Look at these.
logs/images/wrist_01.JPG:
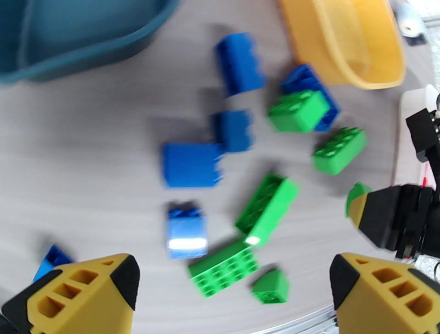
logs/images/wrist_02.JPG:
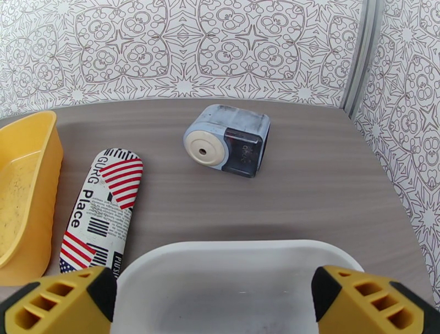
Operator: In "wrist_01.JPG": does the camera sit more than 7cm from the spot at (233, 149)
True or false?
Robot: True
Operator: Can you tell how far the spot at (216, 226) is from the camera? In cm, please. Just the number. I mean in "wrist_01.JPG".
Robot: 20.8
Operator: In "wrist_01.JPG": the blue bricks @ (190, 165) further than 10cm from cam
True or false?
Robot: True
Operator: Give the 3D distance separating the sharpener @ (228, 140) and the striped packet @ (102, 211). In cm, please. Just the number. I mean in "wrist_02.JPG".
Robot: 14.2
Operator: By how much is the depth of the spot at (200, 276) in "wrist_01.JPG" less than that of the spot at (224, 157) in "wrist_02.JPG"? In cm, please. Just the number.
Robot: 6.5
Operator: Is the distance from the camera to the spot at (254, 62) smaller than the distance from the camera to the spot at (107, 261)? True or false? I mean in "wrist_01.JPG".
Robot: False
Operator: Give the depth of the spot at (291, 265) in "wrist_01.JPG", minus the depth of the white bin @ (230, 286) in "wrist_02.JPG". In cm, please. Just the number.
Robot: 8.9
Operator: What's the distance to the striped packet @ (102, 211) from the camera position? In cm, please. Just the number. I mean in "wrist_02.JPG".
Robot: 18.5
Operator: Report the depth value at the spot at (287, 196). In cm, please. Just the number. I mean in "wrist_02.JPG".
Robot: 24.1
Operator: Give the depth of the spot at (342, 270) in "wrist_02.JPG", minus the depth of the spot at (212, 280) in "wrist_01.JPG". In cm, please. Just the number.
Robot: -11.1
